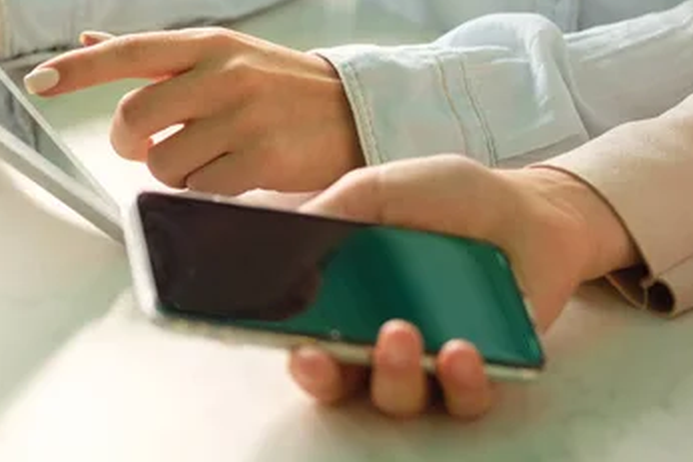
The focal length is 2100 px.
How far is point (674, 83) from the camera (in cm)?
94.9
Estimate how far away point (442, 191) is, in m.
0.774
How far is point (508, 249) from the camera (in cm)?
77.5
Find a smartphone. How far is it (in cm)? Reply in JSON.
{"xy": [326, 281], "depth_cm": 72.4}
